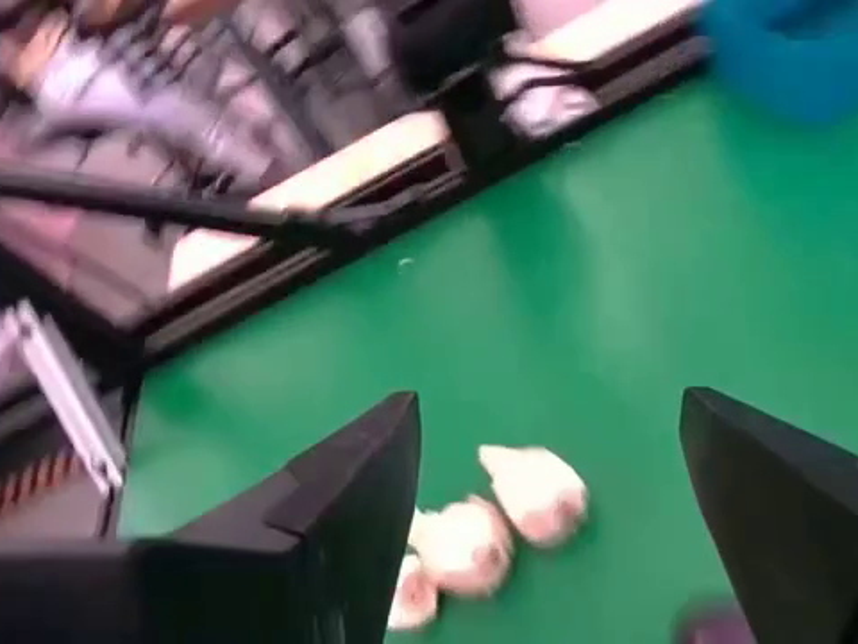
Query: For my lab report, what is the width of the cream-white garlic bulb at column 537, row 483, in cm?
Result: The cream-white garlic bulb at column 537, row 483: about 3.8 cm.
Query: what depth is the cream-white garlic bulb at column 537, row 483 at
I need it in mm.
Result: Looks like 276 mm.
